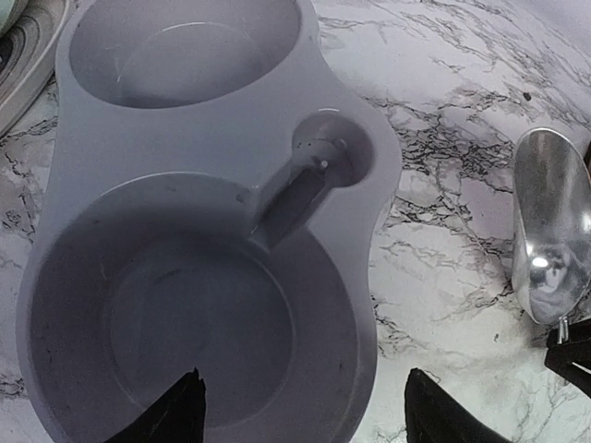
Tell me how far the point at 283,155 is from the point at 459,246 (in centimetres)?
12.9

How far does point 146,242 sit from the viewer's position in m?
0.13

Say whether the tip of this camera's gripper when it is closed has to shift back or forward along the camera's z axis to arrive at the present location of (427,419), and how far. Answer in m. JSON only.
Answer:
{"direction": "back", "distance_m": 0.021}

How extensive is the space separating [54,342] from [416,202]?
0.20 m

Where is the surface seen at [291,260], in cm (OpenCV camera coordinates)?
(-0.4, 1.4, 12.8)

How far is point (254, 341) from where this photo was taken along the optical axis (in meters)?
0.14

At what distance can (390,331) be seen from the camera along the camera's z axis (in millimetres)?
158

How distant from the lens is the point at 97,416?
0.306 feet

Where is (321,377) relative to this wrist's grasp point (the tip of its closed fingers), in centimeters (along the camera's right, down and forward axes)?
(0.7, 0.7, 2.3)

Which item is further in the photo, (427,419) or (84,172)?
(84,172)

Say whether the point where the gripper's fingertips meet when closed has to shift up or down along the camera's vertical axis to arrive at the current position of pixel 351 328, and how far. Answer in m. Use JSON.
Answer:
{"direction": "up", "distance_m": 0.017}

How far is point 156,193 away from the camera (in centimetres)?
11.0

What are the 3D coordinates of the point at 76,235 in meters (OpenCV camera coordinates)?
(-0.084, 0.003, 0.095)

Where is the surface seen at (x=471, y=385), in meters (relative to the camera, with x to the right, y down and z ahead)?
(0.107, 0.099, 0.158)

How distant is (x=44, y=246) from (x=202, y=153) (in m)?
0.07

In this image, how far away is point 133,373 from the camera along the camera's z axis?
0.12 meters

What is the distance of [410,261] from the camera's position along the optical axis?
6.65 inches

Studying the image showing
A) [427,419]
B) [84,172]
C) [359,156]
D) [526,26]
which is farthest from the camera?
[526,26]

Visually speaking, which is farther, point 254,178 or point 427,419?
point 254,178

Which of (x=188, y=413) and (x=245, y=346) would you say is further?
(x=245, y=346)

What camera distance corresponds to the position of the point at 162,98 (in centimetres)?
16.3

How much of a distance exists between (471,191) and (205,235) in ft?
0.56

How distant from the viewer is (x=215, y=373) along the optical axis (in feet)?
0.43

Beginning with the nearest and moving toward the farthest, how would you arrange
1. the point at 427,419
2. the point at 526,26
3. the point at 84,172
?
1. the point at 427,419
2. the point at 84,172
3. the point at 526,26

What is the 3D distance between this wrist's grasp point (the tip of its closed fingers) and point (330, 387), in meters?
0.02

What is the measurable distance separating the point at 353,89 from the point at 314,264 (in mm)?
130

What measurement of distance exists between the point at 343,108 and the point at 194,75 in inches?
4.18
